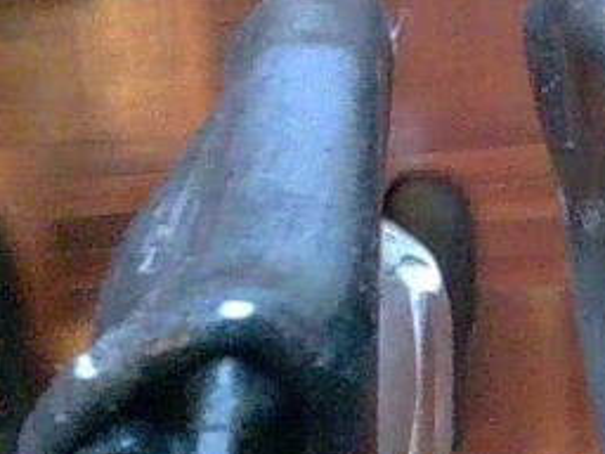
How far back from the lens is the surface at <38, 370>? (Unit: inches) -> roughly 29.9 inches
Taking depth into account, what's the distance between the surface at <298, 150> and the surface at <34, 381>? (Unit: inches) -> roughly 28.6 inches
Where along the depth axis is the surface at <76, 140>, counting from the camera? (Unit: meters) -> roughly 0.729 meters
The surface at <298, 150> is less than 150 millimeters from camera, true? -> yes
